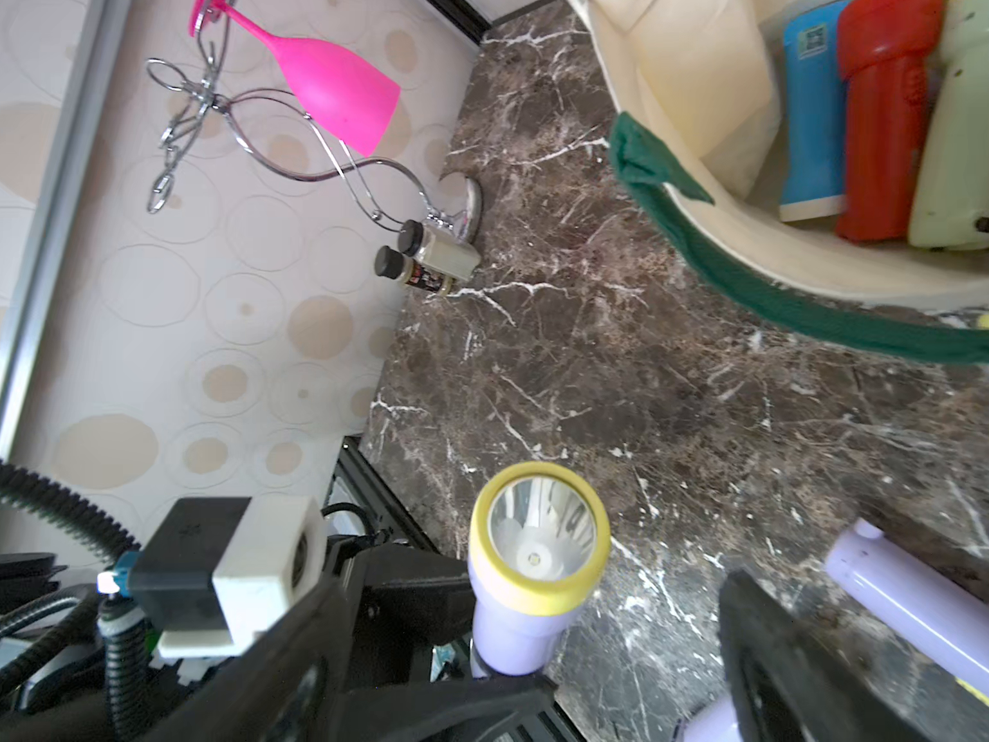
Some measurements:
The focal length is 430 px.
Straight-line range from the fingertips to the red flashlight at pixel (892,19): 12.1 in.
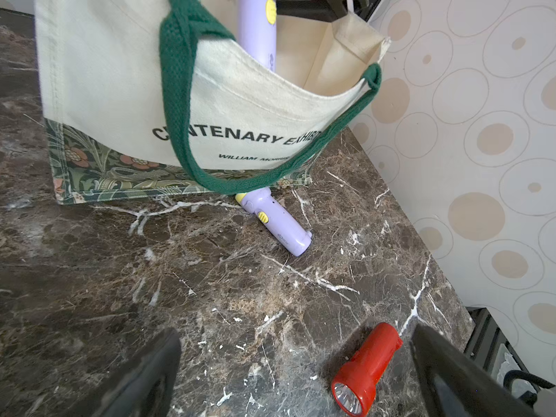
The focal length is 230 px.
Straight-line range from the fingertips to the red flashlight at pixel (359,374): 9.0 in.
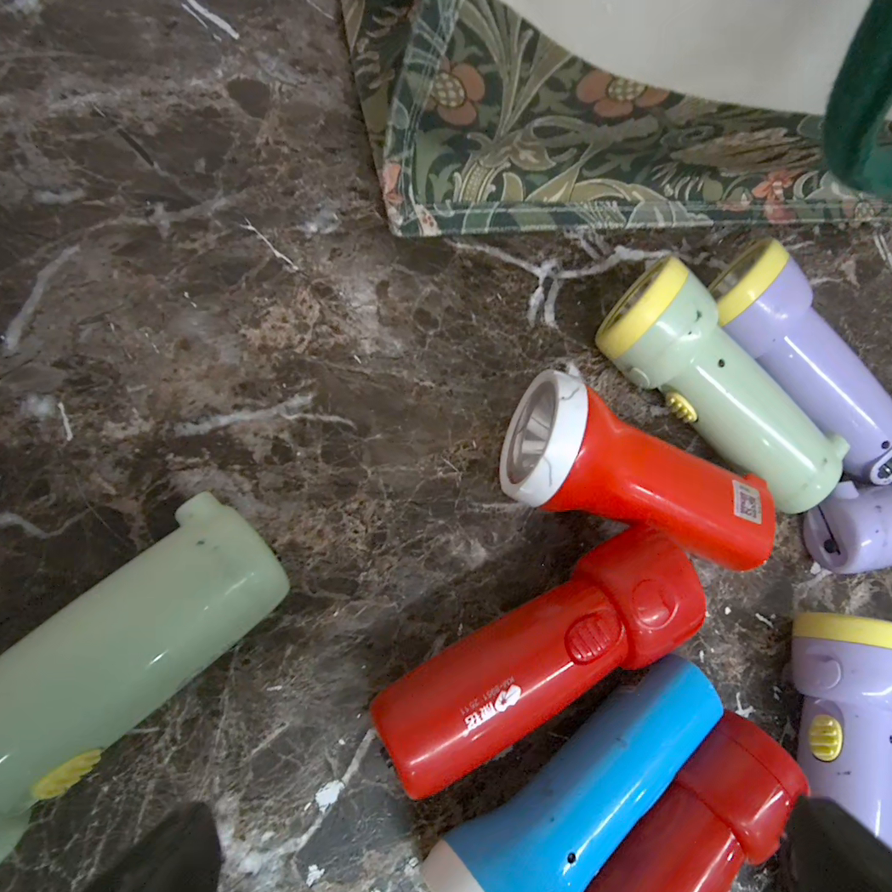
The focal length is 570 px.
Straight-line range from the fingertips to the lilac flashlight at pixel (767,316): 9.2 in.
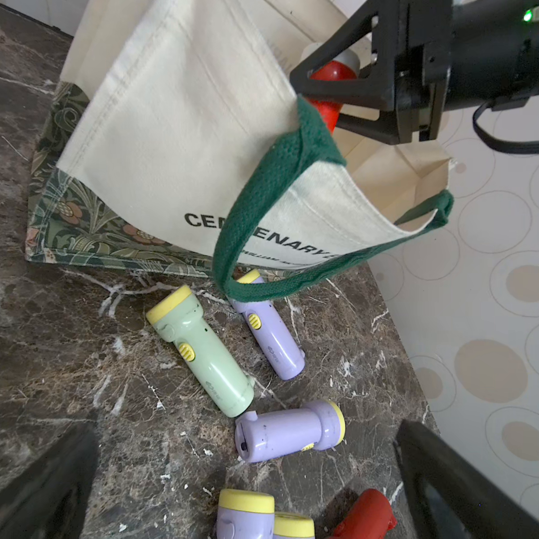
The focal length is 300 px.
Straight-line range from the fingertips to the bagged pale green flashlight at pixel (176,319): 6.8 in.
